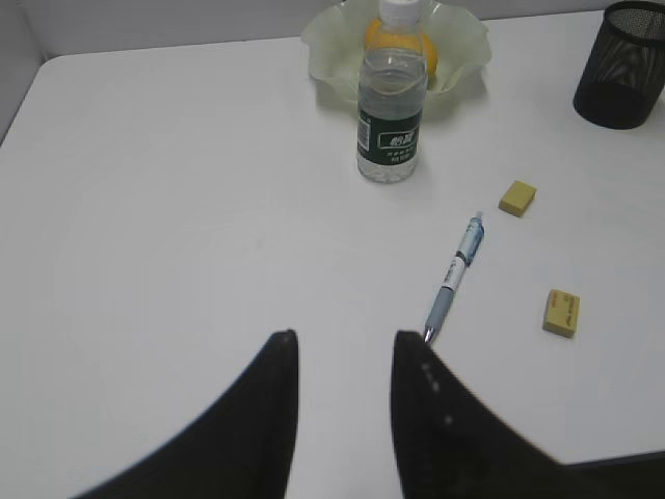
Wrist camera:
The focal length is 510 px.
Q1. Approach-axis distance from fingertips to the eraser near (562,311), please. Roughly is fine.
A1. around 24 cm

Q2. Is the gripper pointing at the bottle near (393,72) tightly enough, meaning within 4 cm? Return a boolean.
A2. false

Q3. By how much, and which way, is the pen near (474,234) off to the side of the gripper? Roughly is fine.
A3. right: 12 cm

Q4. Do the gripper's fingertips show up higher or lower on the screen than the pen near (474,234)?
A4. lower

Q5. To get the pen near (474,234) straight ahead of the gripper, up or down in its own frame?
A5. down

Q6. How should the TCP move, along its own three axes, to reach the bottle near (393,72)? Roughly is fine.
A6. right: 5 cm; up: 4 cm; forward: 34 cm

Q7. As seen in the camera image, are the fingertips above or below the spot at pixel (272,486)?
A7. above

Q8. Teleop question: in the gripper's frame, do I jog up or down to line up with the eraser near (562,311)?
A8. down

